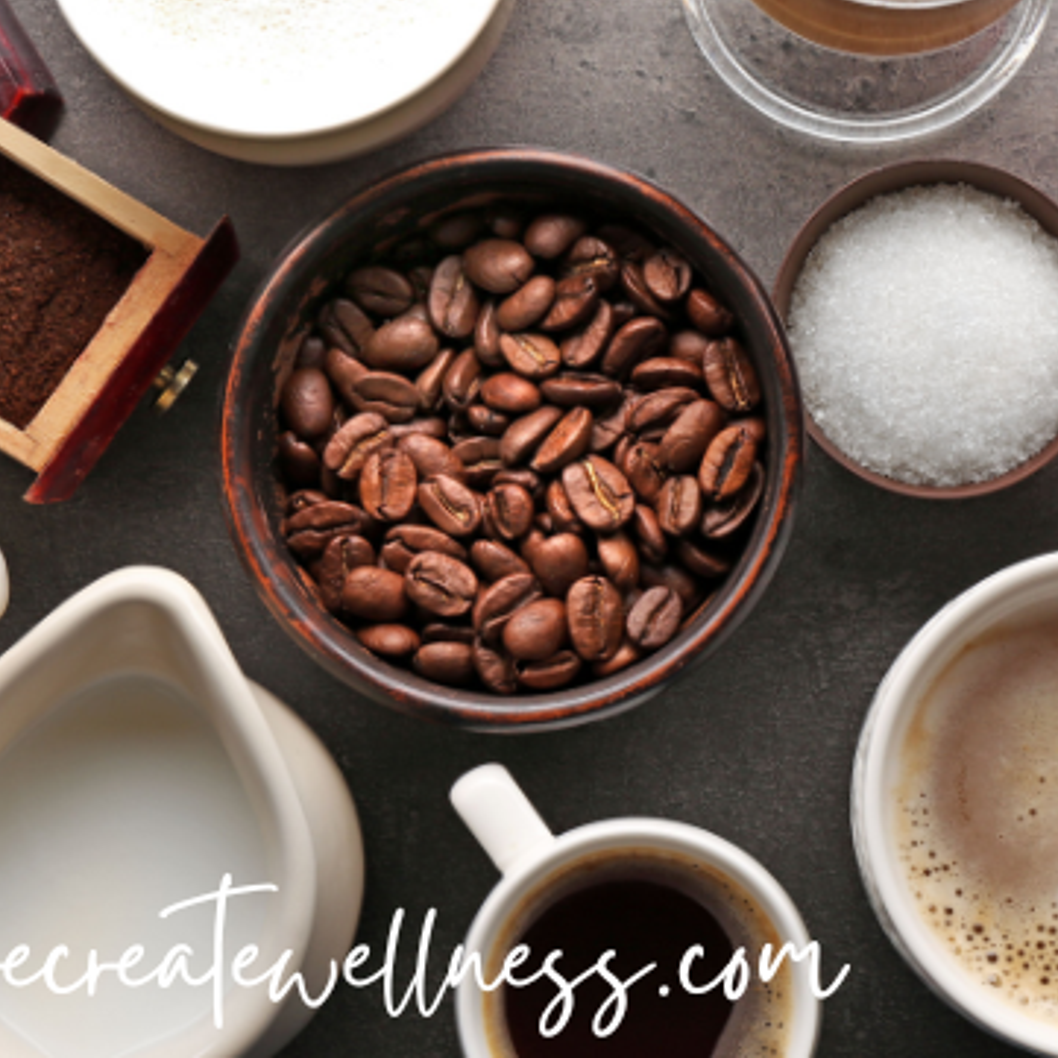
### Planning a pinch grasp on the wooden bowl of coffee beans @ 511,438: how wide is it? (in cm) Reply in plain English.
The real-world width of the wooden bowl of coffee beans @ 511,438 is close to 10.7 centimeters.

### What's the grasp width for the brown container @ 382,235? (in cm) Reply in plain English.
The real width of the brown container @ 382,235 is roughly 10.3 centimeters.

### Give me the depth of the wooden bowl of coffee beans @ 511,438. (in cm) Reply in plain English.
The wooden bowl of coffee beans @ 511,438 lies at roughly 32.1 centimeters from the camera.

